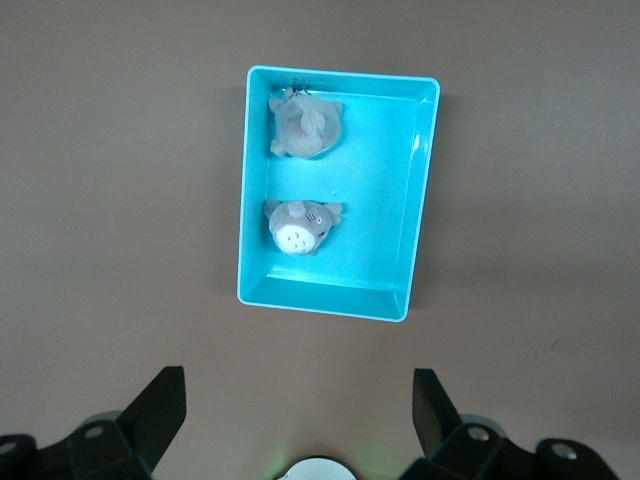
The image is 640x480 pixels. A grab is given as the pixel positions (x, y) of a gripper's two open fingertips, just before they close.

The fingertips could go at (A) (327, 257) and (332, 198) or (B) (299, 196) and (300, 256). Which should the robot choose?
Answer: B

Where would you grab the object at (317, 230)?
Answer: [[299, 256], [304, 197]]

